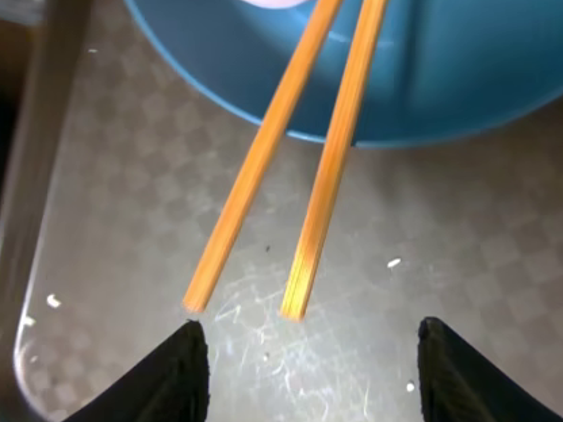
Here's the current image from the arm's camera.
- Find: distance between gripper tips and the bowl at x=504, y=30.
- 5.5 in.
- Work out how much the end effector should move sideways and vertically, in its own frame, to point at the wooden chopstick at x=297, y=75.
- Left by 0.1 in; up by 1.9 in.
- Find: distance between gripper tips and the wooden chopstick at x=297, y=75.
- 3.4 in.
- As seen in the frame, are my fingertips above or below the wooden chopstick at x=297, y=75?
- Below.
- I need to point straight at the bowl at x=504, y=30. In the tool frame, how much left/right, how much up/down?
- Right by 2.9 in; up by 2.4 in.
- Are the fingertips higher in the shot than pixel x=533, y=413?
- Yes.
